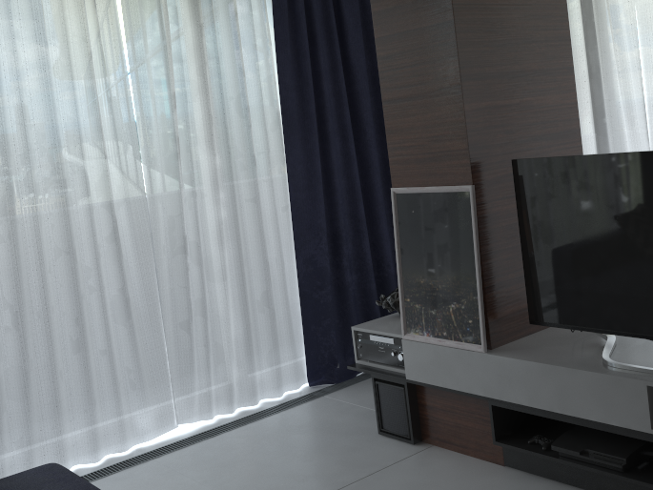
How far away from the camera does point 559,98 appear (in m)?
3.85

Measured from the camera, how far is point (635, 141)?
4.53 meters

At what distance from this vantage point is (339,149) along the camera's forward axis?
5.20 metres

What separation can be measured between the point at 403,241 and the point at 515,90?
0.85 meters

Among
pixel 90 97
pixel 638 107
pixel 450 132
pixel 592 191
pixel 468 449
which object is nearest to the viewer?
pixel 592 191

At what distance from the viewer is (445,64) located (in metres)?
3.49

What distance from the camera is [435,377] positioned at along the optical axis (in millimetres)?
3818

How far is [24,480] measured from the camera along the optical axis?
11.0ft

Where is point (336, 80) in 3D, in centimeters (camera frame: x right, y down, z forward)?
(6, -101, 513)

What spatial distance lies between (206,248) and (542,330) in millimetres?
1896

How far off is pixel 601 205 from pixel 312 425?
6.56 ft

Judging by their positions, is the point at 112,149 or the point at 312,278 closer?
the point at 112,149

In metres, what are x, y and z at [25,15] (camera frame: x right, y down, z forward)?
(-1.46, -1.11, 4.01)

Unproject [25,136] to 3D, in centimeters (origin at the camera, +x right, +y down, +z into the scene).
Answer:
(-144, -52, 401)

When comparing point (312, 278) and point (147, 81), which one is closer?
point (147, 81)

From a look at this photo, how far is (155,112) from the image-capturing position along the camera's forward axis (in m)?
4.48

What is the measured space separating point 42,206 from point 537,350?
2.42m

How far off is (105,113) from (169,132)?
354mm

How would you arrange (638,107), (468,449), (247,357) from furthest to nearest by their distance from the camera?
(247,357)
(638,107)
(468,449)

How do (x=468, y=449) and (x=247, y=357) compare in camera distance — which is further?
(x=247, y=357)

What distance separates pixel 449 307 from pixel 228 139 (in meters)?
1.71

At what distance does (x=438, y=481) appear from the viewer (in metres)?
3.60

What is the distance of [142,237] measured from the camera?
4.42m
